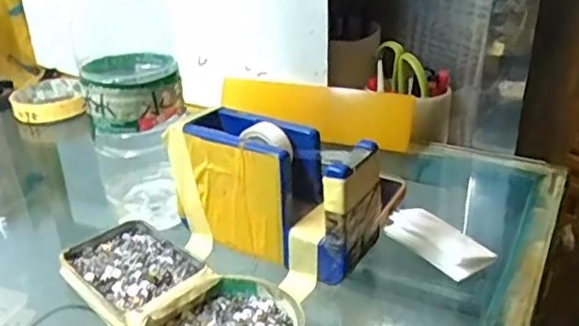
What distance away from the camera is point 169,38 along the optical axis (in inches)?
24.32

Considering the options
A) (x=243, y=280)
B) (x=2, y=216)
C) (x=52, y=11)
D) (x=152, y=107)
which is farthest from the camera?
(x=2, y=216)

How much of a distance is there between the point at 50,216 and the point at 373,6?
56.9cm

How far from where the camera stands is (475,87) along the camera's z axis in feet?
1.840

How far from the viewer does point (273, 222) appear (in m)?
0.352

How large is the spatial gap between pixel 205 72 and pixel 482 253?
362mm

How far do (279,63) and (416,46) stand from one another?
150 mm

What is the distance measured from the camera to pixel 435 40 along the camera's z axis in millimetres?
579

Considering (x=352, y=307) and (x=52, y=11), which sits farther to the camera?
(x=52, y=11)

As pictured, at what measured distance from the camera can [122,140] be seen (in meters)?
0.385

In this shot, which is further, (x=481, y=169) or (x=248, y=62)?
(x=248, y=62)

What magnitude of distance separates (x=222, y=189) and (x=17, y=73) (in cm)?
51.1

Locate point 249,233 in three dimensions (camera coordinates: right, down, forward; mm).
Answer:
(-25, 45, 368)

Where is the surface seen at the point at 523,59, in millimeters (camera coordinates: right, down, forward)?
(245, -108, 606)

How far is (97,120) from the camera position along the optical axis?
0.376 m

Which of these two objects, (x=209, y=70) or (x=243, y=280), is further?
(x=209, y=70)

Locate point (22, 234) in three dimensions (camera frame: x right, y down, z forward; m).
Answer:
(-0.347, 0.093, 0.754)

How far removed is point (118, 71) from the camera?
41.0 centimetres

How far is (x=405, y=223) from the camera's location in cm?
39.5

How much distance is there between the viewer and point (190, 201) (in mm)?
389

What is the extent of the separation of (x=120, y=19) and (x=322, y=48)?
0.241 meters

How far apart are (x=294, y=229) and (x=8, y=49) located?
566 mm

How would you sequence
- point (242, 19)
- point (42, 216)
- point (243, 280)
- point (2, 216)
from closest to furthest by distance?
point (243, 280) < point (242, 19) < point (2, 216) < point (42, 216)
